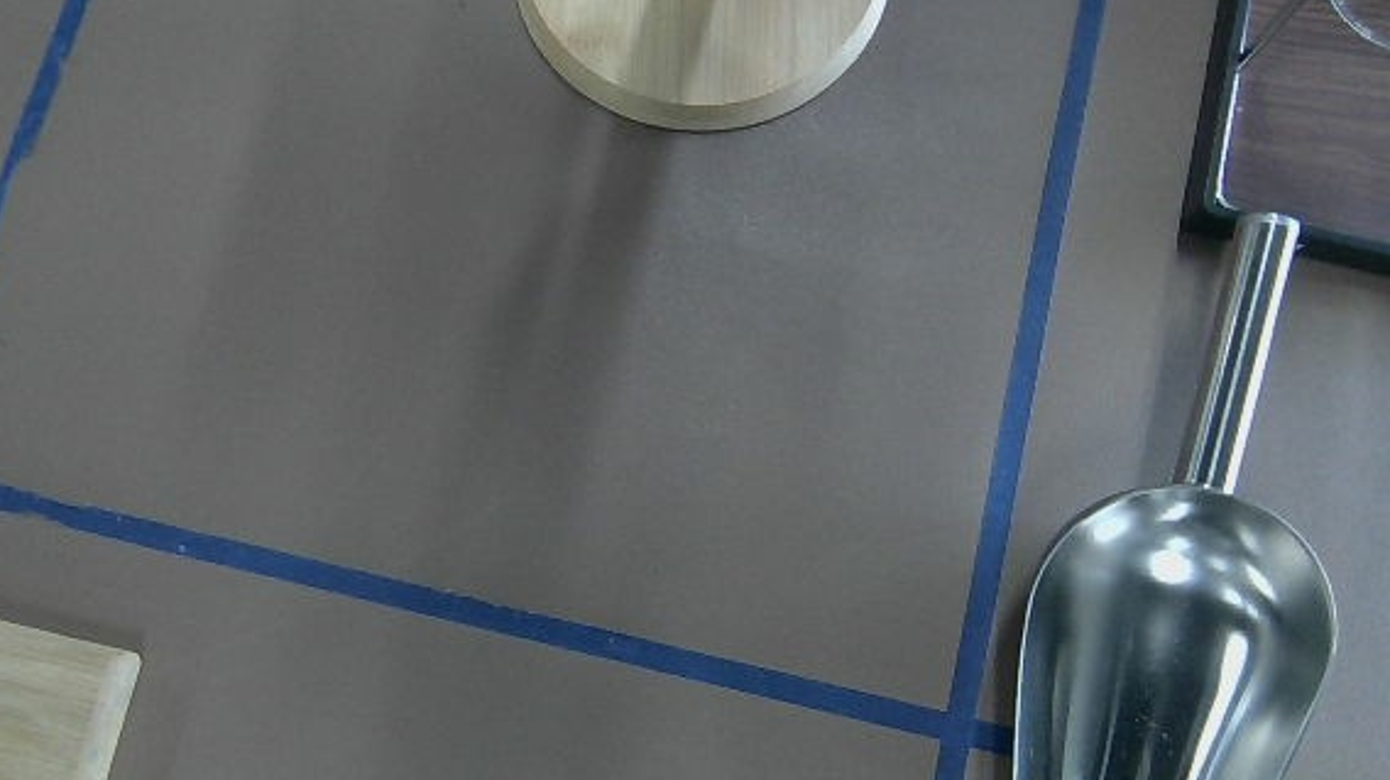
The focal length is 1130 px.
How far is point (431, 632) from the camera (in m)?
0.41
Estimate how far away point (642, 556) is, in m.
0.41
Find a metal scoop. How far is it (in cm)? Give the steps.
Pixel: (1180, 617)
Opposite edges: (1075, 524), (1334, 621)
Apparent size = sqrt((1334 - 1075)^2 + (621 - 524)^2) = 277 px
Real size: about 8.5 cm
Distance from the camera = focal length * real size / apparent size = 1130 * 8.5 / 277 = 34.7 cm
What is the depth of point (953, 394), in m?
0.42
